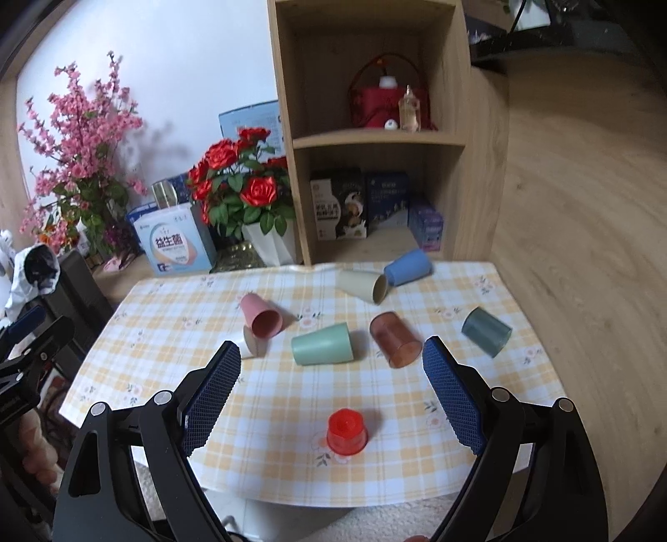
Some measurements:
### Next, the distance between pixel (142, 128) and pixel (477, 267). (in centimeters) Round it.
approximately 139 cm

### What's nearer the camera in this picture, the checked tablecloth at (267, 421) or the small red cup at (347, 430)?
the small red cup

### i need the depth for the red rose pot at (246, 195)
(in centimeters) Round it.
approximately 53 cm

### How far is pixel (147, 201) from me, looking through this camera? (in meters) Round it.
approximately 0.97 m

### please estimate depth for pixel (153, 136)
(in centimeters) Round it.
approximately 79 cm

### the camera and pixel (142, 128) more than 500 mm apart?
yes

